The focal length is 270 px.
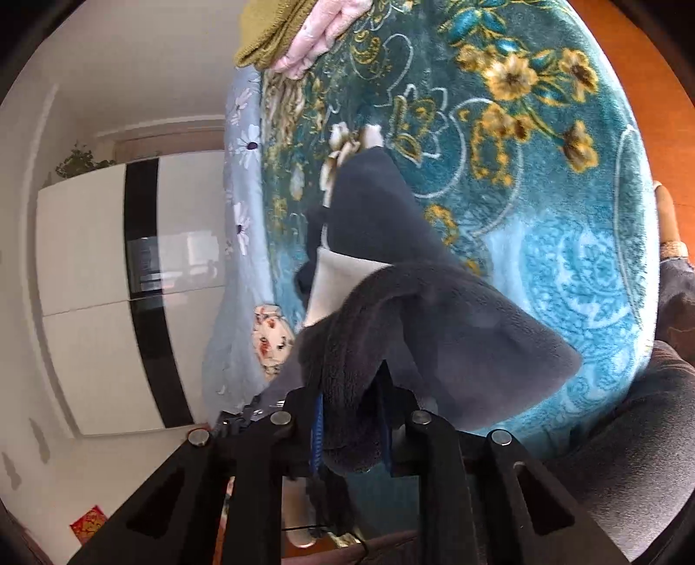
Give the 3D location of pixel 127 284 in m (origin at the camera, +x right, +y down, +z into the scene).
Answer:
(-1.567, -0.101, 1.422)

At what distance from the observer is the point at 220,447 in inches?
2.72

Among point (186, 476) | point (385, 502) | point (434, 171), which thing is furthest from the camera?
point (385, 502)

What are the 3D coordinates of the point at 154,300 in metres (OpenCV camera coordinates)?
(-1.369, 0.011, 1.546)

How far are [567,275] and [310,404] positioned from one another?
15.5cm

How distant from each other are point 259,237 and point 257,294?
16.8 cm

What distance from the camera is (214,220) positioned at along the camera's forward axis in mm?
1710

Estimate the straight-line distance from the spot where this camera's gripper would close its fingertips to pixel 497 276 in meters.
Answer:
0.12

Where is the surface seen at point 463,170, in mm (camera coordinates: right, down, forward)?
(86, -94, 166)

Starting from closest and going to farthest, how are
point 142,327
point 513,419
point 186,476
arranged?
1. point 186,476
2. point 513,419
3. point 142,327

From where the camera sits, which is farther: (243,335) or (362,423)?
(243,335)

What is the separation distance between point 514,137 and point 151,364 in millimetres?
2204

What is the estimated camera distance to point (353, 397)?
105 mm

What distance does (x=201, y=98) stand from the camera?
6.594 feet

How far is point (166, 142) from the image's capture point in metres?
2.39

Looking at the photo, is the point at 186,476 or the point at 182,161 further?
the point at 182,161

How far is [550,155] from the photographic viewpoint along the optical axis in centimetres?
10.7

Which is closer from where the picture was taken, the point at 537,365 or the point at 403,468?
the point at 403,468

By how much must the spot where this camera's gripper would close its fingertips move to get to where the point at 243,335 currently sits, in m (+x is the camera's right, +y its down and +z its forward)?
(-0.418, 0.113, 0.892)

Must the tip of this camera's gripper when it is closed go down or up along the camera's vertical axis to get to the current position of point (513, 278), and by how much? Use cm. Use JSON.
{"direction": "up", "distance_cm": 5.0}

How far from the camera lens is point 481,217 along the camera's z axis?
164mm

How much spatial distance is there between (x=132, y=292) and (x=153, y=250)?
340 mm

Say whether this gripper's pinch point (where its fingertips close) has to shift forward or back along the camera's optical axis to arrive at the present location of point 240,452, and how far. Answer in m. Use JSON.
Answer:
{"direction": "back", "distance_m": 0.066}

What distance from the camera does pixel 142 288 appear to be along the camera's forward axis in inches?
58.72

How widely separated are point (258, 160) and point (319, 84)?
431 mm

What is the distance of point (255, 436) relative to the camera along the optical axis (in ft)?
0.23

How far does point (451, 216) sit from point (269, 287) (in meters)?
0.63
